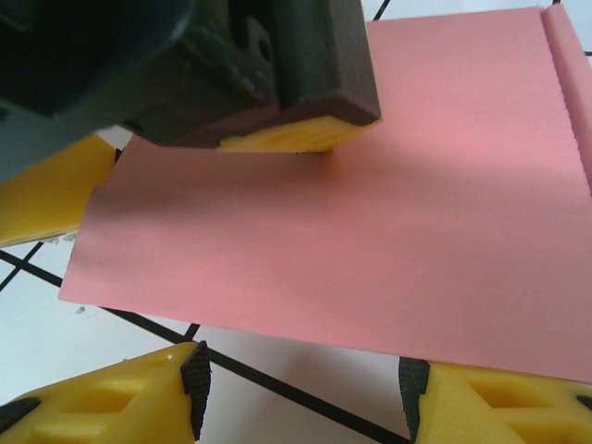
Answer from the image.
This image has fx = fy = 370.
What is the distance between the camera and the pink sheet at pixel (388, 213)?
Maybe 9.9 centimeters.

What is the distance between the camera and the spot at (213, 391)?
Maybe 12.2 centimeters.

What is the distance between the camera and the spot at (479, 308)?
Maybe 7.6 centimeters.

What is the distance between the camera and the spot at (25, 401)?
Maybe 6.3 centimeters.

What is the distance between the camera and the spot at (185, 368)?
Maybe 7.7 centimeters.

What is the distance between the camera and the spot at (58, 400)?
Maybe 6.3 centimeters.

